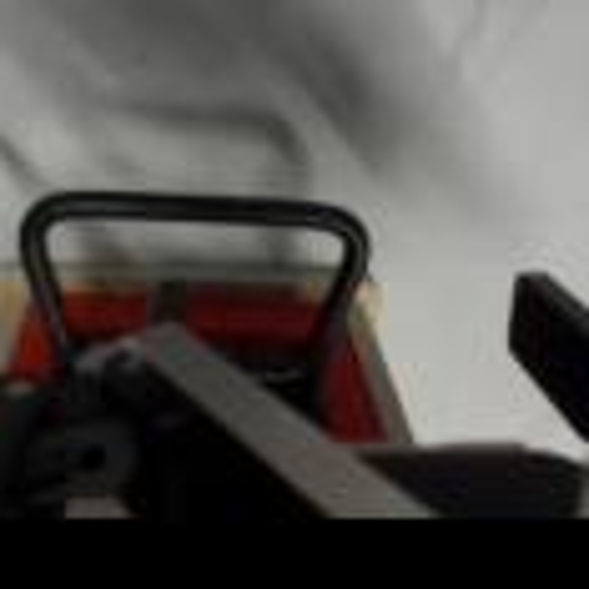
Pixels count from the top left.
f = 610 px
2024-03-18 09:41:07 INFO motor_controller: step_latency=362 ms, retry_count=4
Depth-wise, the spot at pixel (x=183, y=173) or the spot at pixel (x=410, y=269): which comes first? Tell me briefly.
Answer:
I'd say the spot at pixel (x=183, y=173).
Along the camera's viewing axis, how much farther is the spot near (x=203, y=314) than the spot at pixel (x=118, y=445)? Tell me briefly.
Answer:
Roughly 4.9 inches.
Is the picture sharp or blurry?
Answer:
It's rather blurry.
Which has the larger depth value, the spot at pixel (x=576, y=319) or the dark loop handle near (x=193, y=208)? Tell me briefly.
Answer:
My answer is the dark loop handle near (x=193, y=208).
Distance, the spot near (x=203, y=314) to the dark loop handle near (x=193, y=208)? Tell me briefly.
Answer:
About 2.6 inches.
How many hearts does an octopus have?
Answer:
An octopus has three hearts.
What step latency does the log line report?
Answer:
The log line reports a step latency of 362 ms.
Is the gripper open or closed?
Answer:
It looks open.
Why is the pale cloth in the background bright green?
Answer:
It isn't green; it's whitish grey.
